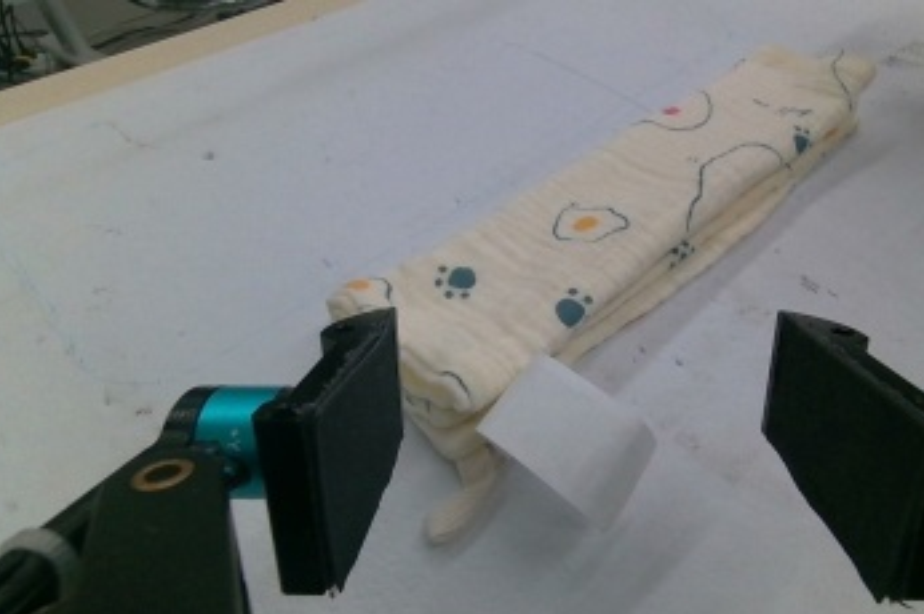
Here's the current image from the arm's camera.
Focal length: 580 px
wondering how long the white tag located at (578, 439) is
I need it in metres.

~0.044 m

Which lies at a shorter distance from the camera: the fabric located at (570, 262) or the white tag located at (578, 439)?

the white tag

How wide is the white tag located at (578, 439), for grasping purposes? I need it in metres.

~0.029 m

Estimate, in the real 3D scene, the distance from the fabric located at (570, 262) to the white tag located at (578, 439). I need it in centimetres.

~7.3 cm

